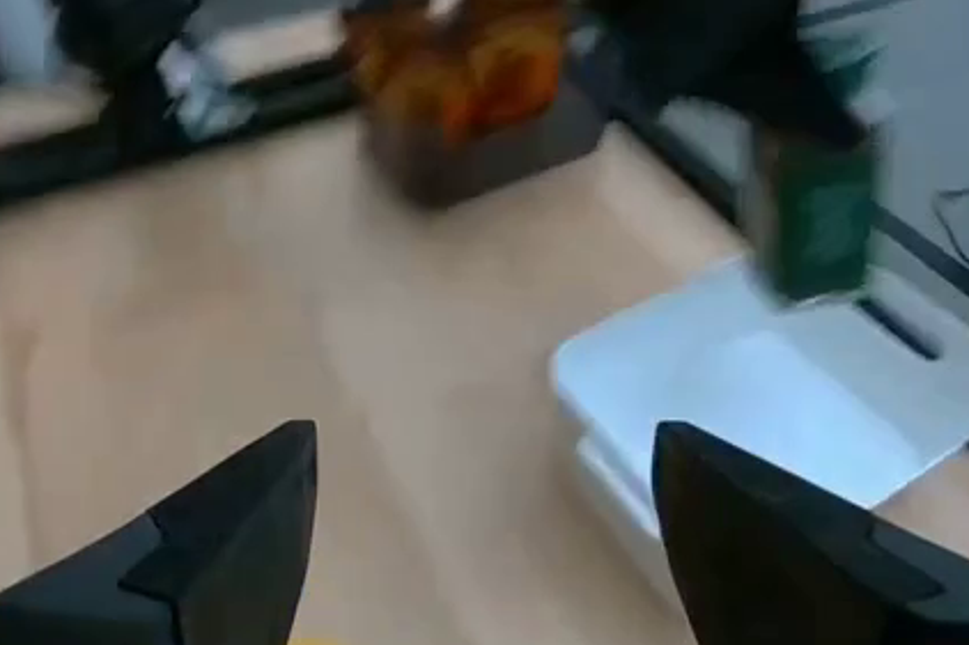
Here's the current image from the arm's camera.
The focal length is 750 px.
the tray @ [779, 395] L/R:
right
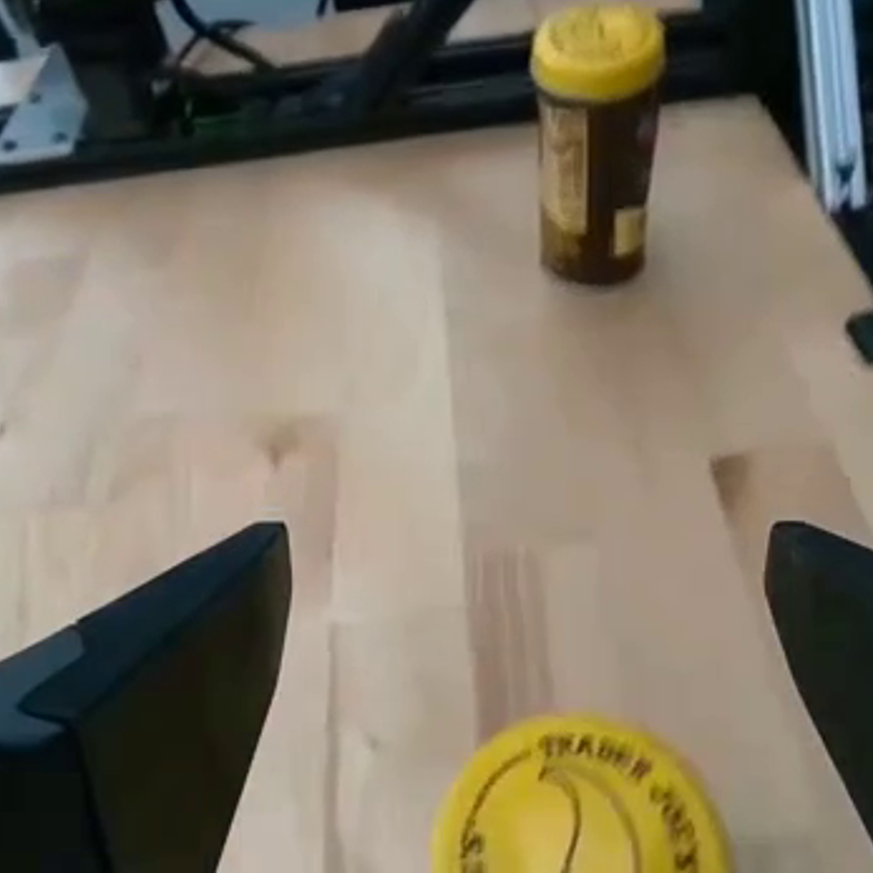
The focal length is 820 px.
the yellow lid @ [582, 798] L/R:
right
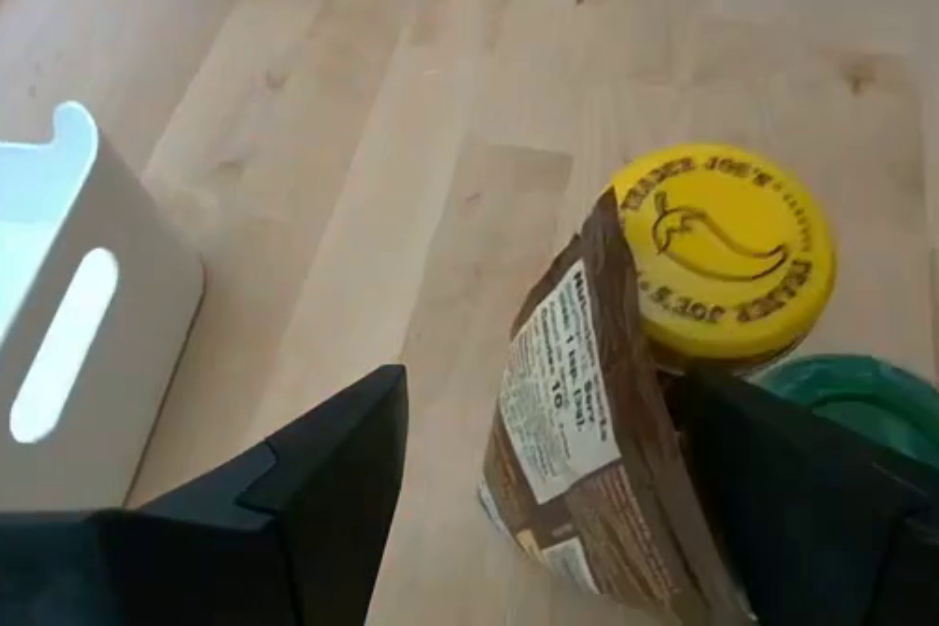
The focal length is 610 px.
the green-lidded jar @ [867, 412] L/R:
right
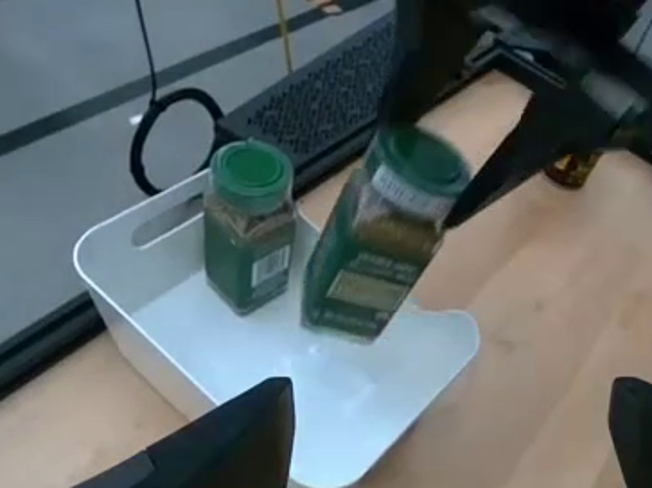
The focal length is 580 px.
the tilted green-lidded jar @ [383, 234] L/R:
left
